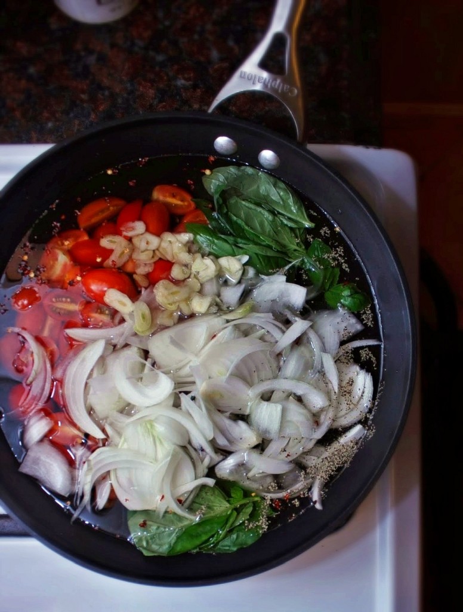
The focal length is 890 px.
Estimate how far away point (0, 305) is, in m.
0.61
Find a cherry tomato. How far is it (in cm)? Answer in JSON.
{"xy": [107, 282], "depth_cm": 60.0}
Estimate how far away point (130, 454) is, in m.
0.58
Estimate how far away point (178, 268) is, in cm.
60.5
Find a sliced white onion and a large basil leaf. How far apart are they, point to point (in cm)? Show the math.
Sliced white onion: pixel (79, 387), depth ≈ 59.4 cm
Large basil leaf: pixel (204, 525), depth ≈ 57.7 cm
Offset across the image ≈ 12.2 cm
Depth offset = 59.4 - 57.7 = 1.7 cm
Straight-line distance = sqrt(offset across the image^2 + depth offset^2) = sqrt(12.2^2 + 1.7^2) = 12.3 cm
